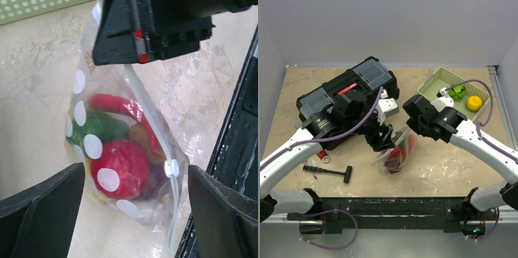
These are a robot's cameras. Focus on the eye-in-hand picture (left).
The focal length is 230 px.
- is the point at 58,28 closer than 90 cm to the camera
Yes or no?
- yes
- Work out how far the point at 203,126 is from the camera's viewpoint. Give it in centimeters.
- 44.3 cm
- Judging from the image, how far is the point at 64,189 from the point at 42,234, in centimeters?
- 2.4 cm
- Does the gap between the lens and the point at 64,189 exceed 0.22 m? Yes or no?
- no
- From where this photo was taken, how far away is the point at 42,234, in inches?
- 3.6 in
